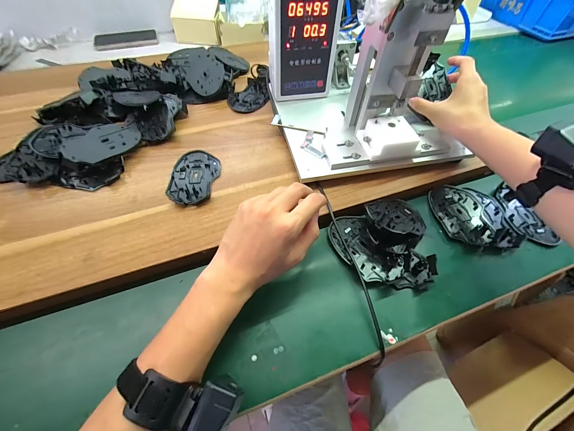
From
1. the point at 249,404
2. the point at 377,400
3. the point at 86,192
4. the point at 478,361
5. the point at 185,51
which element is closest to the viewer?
the point at 249,404

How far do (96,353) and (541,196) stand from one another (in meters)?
0.53

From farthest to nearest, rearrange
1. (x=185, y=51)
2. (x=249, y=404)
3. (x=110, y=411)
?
(x=185, y=51) → (x=249, y=404) → (x=110, y=411)

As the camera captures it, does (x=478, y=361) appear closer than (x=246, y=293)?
No

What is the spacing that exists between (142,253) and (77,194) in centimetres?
15.8

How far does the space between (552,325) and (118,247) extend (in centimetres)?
92.1

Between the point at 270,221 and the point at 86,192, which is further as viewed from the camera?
the point at 86,192

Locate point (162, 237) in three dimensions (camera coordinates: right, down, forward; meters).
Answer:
(-0.166, 0.029, 0.335)

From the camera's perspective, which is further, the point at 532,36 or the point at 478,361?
the point at 532,36

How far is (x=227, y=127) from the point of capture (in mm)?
477

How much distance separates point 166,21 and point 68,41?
10.77 inches

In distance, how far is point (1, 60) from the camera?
2.051 feet

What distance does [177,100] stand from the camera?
18.92 inches

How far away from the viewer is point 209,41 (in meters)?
0.74

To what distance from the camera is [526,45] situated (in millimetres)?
858

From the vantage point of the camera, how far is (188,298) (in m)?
0.25

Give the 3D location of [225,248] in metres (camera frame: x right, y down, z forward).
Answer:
(-0.066, 0.035, 0.270)

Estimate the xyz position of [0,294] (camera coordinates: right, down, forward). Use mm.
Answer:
(-333, 92, 293)

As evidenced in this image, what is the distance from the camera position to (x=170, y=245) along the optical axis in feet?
1.08

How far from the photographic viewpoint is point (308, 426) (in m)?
0.37

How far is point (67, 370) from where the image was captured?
282 millimetres

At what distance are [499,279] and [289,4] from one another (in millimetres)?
496

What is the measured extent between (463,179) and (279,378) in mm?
404
